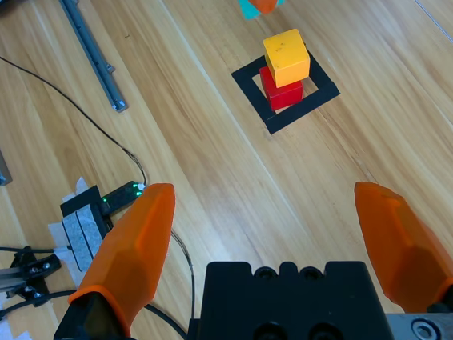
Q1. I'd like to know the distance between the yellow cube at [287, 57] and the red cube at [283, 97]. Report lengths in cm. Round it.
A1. roughly 6 cm

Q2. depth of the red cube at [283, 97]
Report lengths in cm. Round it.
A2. roughly 37 cm

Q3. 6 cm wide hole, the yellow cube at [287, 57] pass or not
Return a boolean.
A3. true

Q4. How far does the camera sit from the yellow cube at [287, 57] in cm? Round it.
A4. roughly 33 cm

